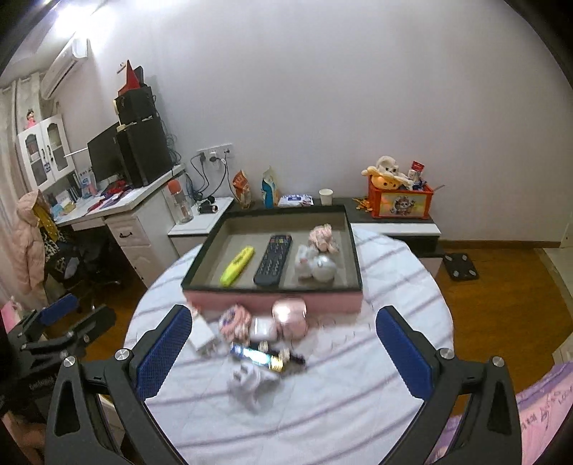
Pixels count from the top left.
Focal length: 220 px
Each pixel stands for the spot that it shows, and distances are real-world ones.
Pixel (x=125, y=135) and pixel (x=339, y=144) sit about 46.2 inches from each other.
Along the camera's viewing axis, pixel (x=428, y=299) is 11.6 inches out.
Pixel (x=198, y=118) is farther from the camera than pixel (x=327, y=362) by 33.2 inches.
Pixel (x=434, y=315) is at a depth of 10.7 inches.
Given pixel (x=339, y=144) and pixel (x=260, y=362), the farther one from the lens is pixel (x=339, y=144).
